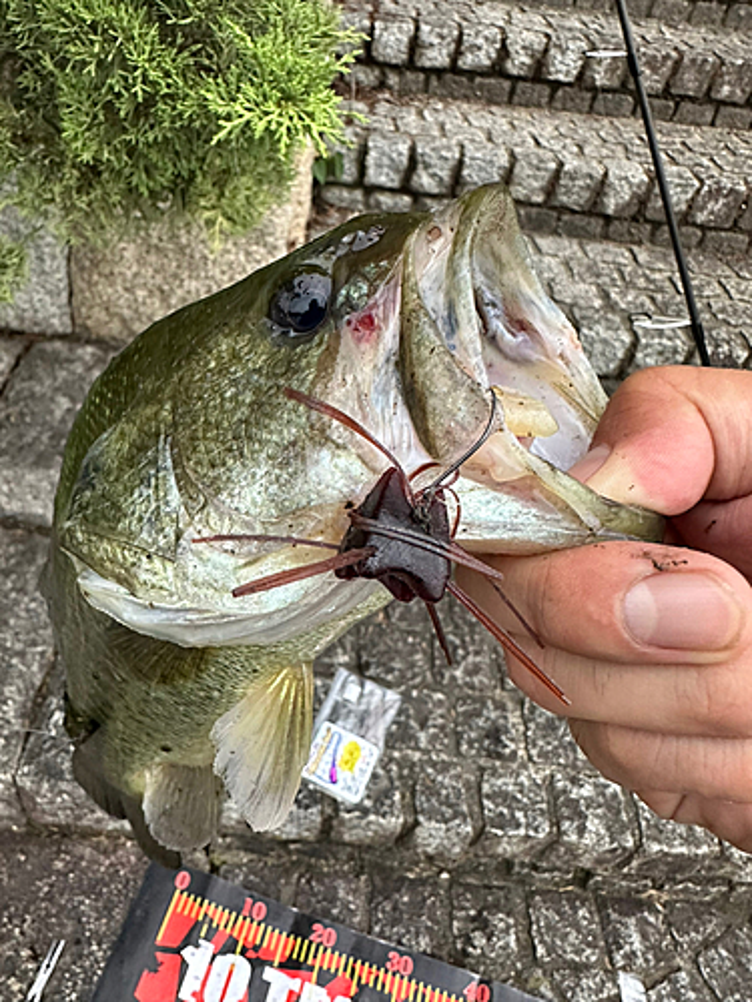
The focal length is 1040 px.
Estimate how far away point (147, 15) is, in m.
1.074
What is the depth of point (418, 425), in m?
0.667
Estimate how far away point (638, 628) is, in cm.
67.9
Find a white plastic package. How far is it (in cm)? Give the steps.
Pixel: (349, 736)
Opposite edges: (333, 796), (365, 680)
Size in the image = sqrt((365 - 333)^2 + (796 - 680)^2) = 120 px
Real size ≈ 15.0 cm
Depth = focal length * real size / size in the image = 1040 * 15.0 / 120 = 130.0 cm
